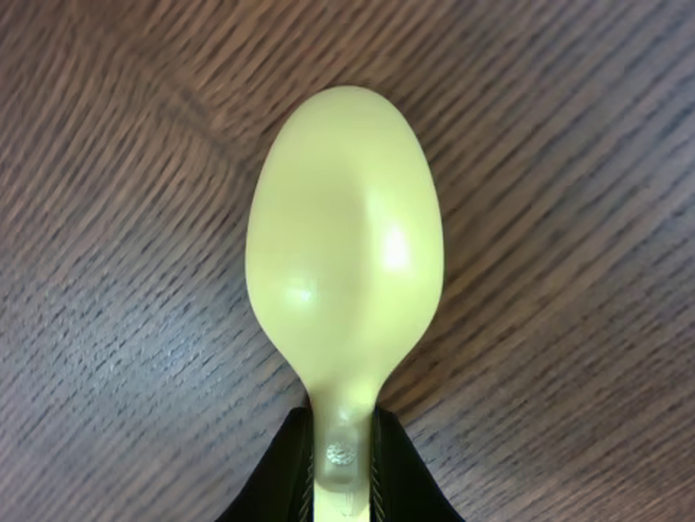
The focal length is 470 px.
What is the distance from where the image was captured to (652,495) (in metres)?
0.10

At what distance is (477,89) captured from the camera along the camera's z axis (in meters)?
0.08

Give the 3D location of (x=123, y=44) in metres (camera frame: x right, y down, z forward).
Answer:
(-0.039, -0.038, 0.080)

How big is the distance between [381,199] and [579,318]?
0.144ft

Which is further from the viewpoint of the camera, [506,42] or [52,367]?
[52,367]

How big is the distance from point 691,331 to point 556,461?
0.04 m

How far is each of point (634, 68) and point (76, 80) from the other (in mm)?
96

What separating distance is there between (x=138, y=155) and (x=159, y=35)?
0.02 m

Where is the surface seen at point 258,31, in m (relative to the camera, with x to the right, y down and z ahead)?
(-0.015, -0.039, 0.078)

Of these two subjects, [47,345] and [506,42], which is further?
[47,345]

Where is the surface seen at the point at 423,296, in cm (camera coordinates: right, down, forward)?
(1.4, 0.6, 8.5)

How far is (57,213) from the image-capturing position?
0.294 ft

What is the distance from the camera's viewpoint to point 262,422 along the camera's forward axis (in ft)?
0.32

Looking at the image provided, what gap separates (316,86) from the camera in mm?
80

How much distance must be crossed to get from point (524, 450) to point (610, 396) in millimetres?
20

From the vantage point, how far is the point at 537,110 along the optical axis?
79 millimetres

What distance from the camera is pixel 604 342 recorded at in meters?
0.09

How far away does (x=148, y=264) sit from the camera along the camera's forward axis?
3.58 inches

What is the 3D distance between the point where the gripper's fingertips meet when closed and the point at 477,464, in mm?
30

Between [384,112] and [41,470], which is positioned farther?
[41,470]

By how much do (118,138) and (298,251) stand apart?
3.9cm

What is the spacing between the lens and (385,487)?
0.211ft

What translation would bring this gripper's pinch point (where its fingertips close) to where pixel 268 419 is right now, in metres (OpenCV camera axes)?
(-0.015, -0.001, 0.003)

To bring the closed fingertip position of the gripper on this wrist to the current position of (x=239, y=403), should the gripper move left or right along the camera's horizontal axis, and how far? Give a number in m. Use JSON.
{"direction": "left", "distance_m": 0.021}
